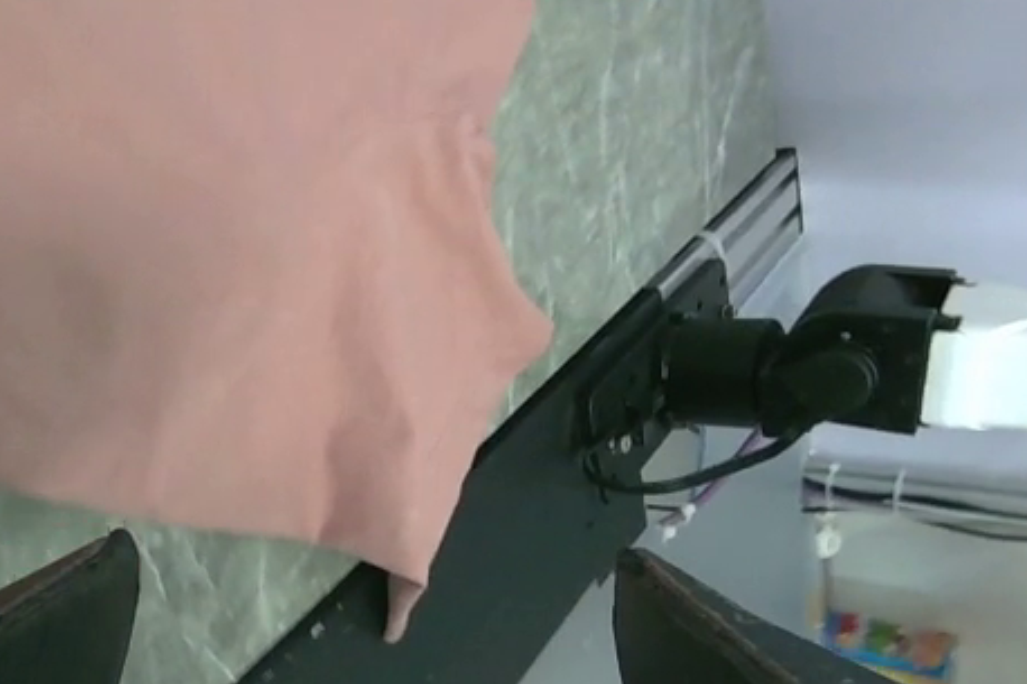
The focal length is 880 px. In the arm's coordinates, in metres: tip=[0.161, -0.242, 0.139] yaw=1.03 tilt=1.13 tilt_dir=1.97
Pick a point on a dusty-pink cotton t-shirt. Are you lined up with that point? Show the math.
Dusty-pink cotton t-shirt: at (88, 209)
Where the gripper would land if lowered straight down: (9, 501)
Error right in the image ≈ 0.021 m
Error up in the image ≈ 0.078 m
Image right, in the arm's axes = (cos(yaw), sin(yaw)) = (cos(1.03), sin(1.03)) = (0.515, 0.857)
Image up, in the arm's axes = (-sin(yaw), cos(yaw)) = (-0.857, 0.515)
Move = error right * image right + error up * image up = 0.021 * (0.515, 0.857) + 0.078 * (-0.857, 0.515) = (-0.056, 0.058) m
Target = tip + move = (0.161, -0.242) + (-0.056, 0.058) = (0.105, -0.184) m
Distance to move = sqrt((-0.056)^2 + 0.058^2) = 0.081 m
Lined up (within 0.02 m)? 0.081 >= 0.02, so no
